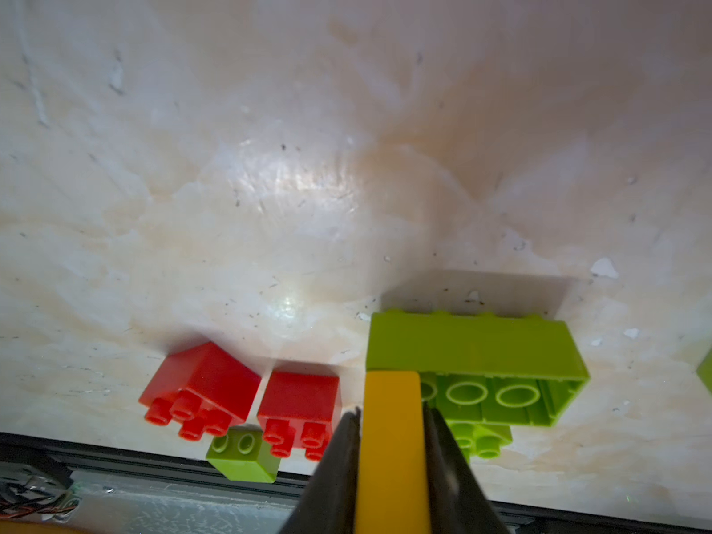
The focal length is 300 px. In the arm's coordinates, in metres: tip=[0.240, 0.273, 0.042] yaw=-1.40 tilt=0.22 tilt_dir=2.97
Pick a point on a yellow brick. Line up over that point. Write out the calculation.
Yellow brick: at (391, 467)
Going straight down, the gripper lands at: (397, 343)
Offset right in the picture ≈ 0.002 m
Offset up in the picture ≈ 0.021 m (as if seen from straight overhead; perspective puts the point's pixel below the landing spot)
Picture right, in the arm's axes = (cos(yaw), sin(yaw)) = (cos(-1.40), sin(-1.40)) = (0.170, -0.985)
Picture up, in the arm's axes = (-sin(yaw), cos(yaw)) = (0.985, 0.170)
Move = offset right × picture right + offset up × picture up = 0.002 × (0.170, -0.985) + 0.021 × (0.985, 0.170) = (0.021, 0.002) m
Goal = tip + move = (0.240, 0.273) + (0.021, 0.002) = (0.261, 0.275) m
Distance to move = √(0.021² + 0.002²) = 0.021 m
Lined up to begin with (within 0.02 m)? 0.021 ≥ 0.02, so no
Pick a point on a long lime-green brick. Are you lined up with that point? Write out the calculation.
Long lime-green brick: at (472, 346)
Going straight down, the gripper lands at: (397, 343)
Offset right in the picture ≈ 0.024 m
Offset up in the picture ≈ 0.022 m
Picture right, in the arm's axes = (cos(yaw), sin(yaw)) = (cos(-1.40), sin(-1.40)) = (0.170, -0.985)
Picture up, in the arm's axes = (-sin(yaw), cos(yaw)) = (0.985, 0.170)
Move = offset right × picture right + offset up × picture up = 0.024 × (0.170, -0.985) + 0.022 × (0.985, 0.170) = (0.026, -0.020) m
Goal = tip + move = (0.240, 0.273) + (0.026, -0.020) = (0.266, 0.253) m
Distance to move = √(0.026² + (-0.020)²) = 0.033 m
Lined up (within 0.02 m)? 0.033 ≥ 0.02, so no
